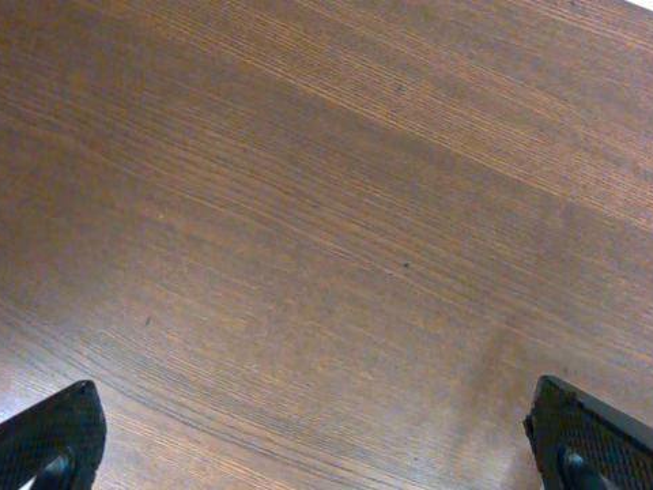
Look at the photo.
In this picture, how far from the camera is point column 314, row 89? Use centimetres.
Answer:
33.5
How far is point column 395, row 124 from me, looking through this camera? Use centimetres.
Answer:
33.4
I want to know how far point column 59, row 377 is from the camera. Use centimetres.
Answer:
34.0
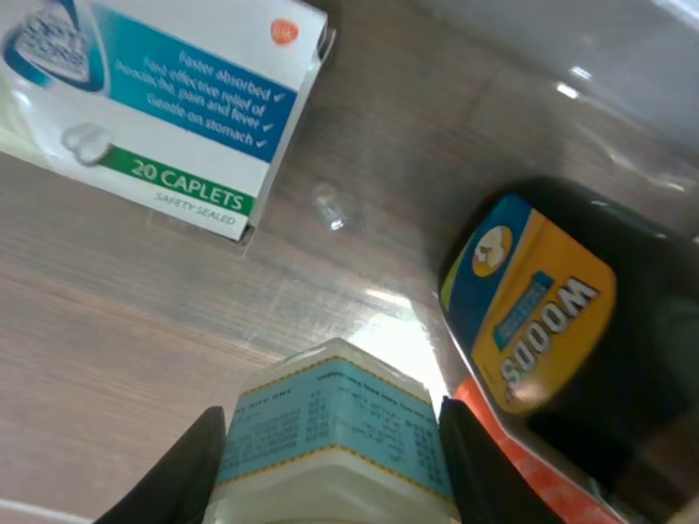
In this picture, how far from the camera is point column 475, row 200? Use centimetres.
Answer:
14.6
How far is point column 156, row 249 from me, looking through this camera? Use centimetres.
Answer:
13.8
I want to know how far point column 261, row 152 is from the camera. Use centimetres.
Answer:
9.1
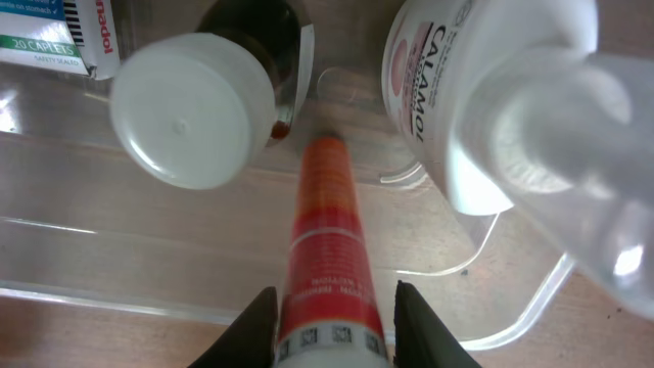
In this picture, how far from the camera is point column 483, row 185? Use centimetres.
Answer:
8.7
How far is point column 476, row 329 from me, looking through this camera? Use centimetres.
Answer:
25.9
I want to know how far point column 562, row 313 is from the camera. Use centimetres.
Answer:
24.8
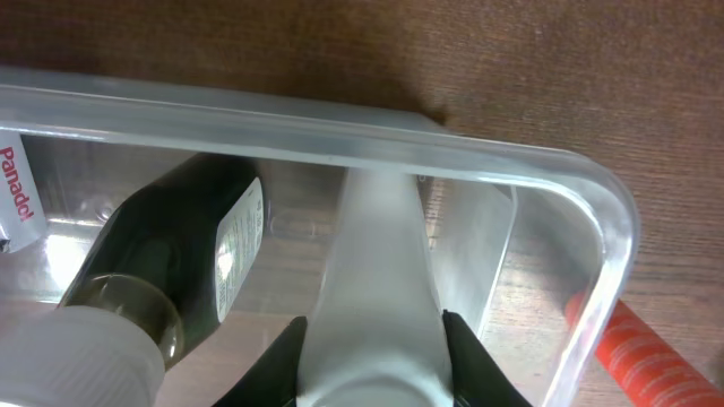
In this picture, how far from the camera is point column 587, row 173? Use centimetres.
Answer:
6.8
How far is point column 673, row 269 from me, looking through this camera? Use centimetres.
Answer:
19.4
I want to know how far point column 162, row 152 is from the camera. Use centimetres.
Answer:
16.2
